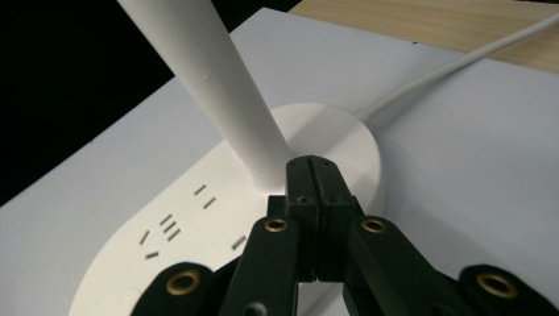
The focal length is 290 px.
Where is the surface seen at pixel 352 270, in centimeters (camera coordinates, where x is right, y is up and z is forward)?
(1.8, -2.8, 7.1)

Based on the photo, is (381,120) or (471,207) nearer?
(471,207)

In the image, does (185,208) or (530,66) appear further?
(530,66)

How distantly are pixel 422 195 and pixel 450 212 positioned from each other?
0.01m

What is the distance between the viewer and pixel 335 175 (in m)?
0.09

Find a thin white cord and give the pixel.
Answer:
(455, 65)

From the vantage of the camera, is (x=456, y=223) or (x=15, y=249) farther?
(x=15, y=249)

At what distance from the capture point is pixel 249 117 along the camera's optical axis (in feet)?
0.36

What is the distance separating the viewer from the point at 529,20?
0.22m

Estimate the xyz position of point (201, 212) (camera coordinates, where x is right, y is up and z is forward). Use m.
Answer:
(-0.041, -0.029, 0.152)

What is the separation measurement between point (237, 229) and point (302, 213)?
0.233ft

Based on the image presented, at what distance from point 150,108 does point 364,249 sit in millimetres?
301

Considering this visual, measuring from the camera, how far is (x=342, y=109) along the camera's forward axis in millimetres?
160

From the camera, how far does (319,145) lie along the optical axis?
150 mm

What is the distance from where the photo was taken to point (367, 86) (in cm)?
20.8

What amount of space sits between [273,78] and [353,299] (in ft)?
0.72

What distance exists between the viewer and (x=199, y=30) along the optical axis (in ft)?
0.27

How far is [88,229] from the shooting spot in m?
0.23
